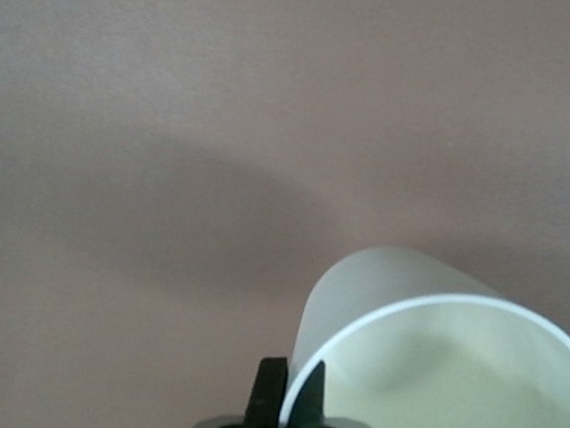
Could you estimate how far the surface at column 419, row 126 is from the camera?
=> About 11.1 inches.
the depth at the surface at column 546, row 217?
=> About 11.1 inches.
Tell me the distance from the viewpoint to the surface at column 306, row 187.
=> About 11.5 inches.
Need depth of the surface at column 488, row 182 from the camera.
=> About 11.1 inches.
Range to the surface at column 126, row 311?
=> About 12.3 inches.
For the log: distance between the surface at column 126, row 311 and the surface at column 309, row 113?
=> About 5.4 inches.
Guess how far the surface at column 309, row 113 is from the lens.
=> About 11.3 inches.
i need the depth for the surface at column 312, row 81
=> About 11.2 inches.
